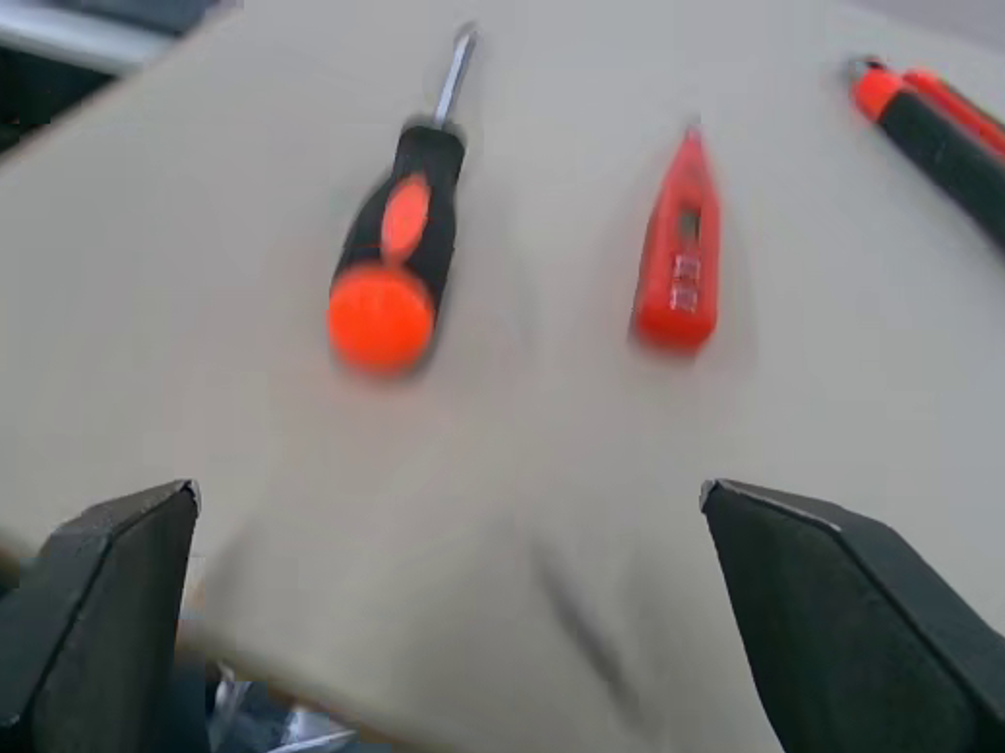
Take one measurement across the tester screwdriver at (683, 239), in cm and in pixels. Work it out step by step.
Real span ≈ 1.8 cm
Endpoints: (646, 238), (719, 241)
Span in the image = √((719 - 646)² + (241 - 238)²) = 73 px
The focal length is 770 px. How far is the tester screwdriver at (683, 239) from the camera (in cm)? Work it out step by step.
Distance from the camera = focal length · real span / span in the image = 770 · 1.8 / 73 = 19.0 cm
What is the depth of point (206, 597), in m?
0.131
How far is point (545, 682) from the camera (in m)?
0.127
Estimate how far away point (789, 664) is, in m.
0.083
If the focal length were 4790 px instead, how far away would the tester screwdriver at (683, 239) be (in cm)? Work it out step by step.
Distance from the camera = focal length · real span / span in the image = 4790 · 1.8 / 73 = 118.1 cm
